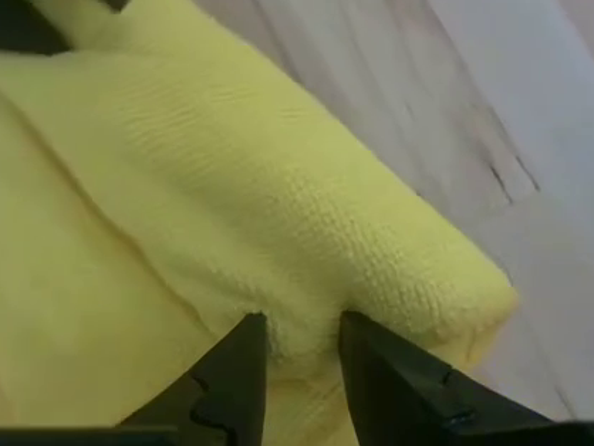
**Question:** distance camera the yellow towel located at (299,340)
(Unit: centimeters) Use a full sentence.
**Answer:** By my estimate, the yellow towel located at (299,340) is 10.7 centimeters from the camera.

